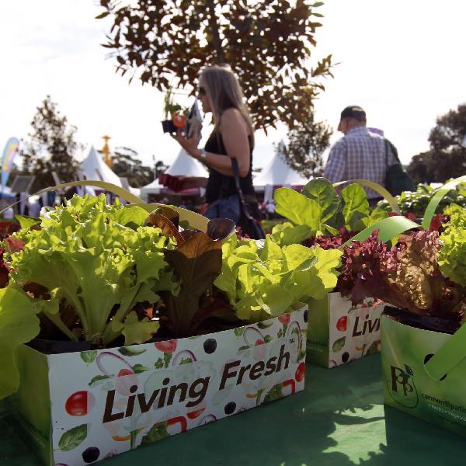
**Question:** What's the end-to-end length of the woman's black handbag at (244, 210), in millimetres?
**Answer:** around 419 millimetres

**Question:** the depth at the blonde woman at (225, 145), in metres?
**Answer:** around 3.004 metres

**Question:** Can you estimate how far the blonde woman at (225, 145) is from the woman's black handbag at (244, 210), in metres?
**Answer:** around 0.333 metres

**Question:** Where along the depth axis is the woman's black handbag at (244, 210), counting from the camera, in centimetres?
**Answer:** around 299.7 centimetres

